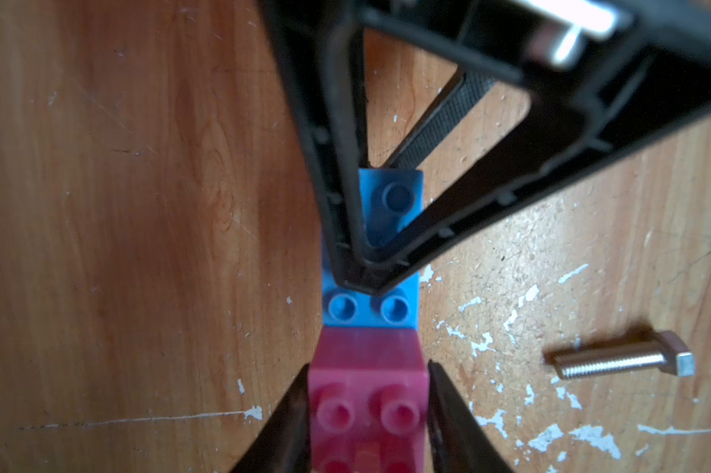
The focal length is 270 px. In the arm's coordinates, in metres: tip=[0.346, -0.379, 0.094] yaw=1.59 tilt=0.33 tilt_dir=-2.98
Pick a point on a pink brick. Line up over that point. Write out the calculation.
Pink brick: at (367, 370)
Spot straight below the gripper: (367, 376)
Gap right in the image ≈ 0.001 m
Gap up in the image ≈ 0.018 m
Image right, in the arm's axes = (cos(yaw), sin(yaw)) = (cos(1.59), sin(1.59)) = (-0.019, 1.000)
Image up, in the arm's axes = (-sin(yaw), cos(yaw)) = (-1.000, -0.019)
Move = gap right * image right + gap up * image up = 0.001 * (-0.019, 1.000) + 0.018 * (-1.000, -0.019) = (-0.018, 0.001) m
New position = tip + move = (0.346, -0.379) + (-0.018, 0.001) = (0.328, -0.378) m
Distance to move = sqrt((-0.018)^2 + 0.001^2) = 0.018 m
Lined up before moving (within 0.02 m)? 0.018 < 0.02, so yes
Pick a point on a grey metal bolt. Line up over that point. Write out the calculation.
Grey metal bolt: at (664, 352)
Spot straight below the gripper: (367, 376)
Gap right in the image ≈ 0.165 m
Gap up in the image ≈ -0.028 m, ignoring height (the point only appears above the landing spot because of the viewpoint)
Image right, in the arm's axes = (cos(yaw), sin(yaw)) = (cos(1.59), sin(1.59)) = (-0.019, 1.000)
Image up, in the arm's axes = (-sin(yaw), cos(yaw)) = (-1.000, -0.019)
Move = gap right * image right + gap up * image up = 0.165 * (-0.019, 1.000) + (-0.028) * (-1.000, -0.019) = (0.025, 0.166) m
New position = tip + move = (0.346, -0.379) + (0.025, 0.166) = (0.371, -0.213) m
Distance to move = sqrt(0.025^2 + 0.166^2) = 0.168 m
Lined up before moving (within 0.02 m)? 0.168 >= 0.02, so no
